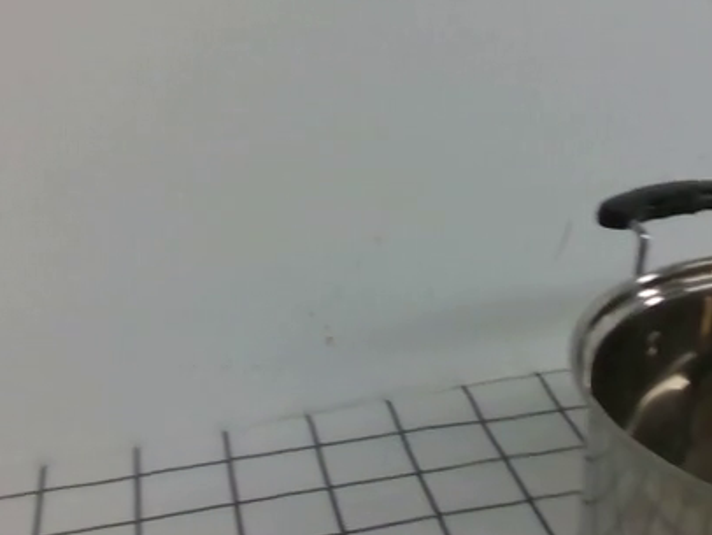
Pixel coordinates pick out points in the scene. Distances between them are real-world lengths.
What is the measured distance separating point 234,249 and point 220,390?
3.34 inches

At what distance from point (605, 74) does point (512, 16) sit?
0.233 feet

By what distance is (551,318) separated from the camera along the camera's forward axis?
66.4cm

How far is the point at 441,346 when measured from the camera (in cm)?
64.4

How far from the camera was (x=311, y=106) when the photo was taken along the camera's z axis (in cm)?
55.6

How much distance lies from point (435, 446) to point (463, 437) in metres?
0.018

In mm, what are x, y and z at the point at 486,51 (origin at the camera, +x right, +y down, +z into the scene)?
(71, -117, 573)

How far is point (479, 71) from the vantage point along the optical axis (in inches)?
22.73

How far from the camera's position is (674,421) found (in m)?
0.505

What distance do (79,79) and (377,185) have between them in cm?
16.5

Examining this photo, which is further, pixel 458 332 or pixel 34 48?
pixel 458 332

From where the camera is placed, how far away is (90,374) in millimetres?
575

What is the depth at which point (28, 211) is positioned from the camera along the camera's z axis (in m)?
0.531

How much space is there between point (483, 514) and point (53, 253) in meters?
0.253

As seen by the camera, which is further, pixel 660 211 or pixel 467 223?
pixel 467 223

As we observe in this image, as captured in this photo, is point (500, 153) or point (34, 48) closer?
point (34, 48)

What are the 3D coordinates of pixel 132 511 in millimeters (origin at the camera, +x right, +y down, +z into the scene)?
(-113, 124, 541)

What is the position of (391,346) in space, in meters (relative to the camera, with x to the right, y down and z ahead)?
(0.021, 0.047, 0.631)

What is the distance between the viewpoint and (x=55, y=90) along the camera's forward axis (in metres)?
0.513

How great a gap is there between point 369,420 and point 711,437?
19.5cm

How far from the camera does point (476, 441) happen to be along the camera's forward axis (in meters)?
0.590
